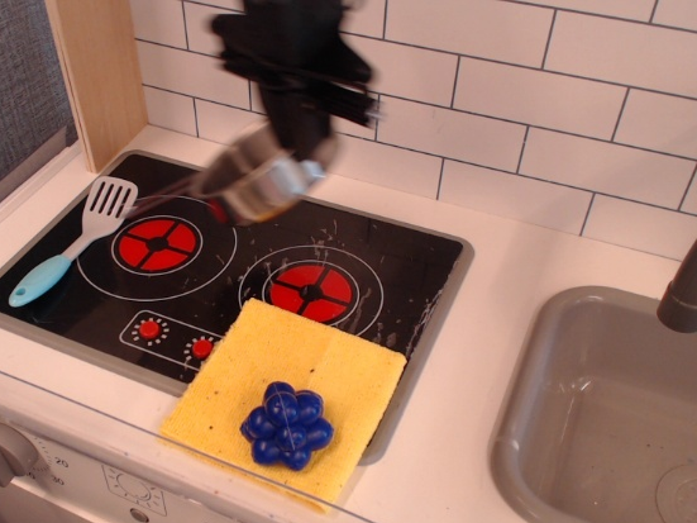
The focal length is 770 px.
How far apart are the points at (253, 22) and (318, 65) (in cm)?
3.7
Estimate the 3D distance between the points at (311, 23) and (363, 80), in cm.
4.0
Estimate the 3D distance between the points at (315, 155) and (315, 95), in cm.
4.1
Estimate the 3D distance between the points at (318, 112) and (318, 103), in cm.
0.5
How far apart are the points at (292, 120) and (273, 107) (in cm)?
1.4
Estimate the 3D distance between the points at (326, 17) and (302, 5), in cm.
2.1
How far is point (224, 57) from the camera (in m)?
0.42
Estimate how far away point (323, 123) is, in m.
0.42
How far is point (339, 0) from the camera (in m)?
0.38
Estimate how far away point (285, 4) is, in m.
0.35
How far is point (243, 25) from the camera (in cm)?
40.2
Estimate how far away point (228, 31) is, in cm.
40.2
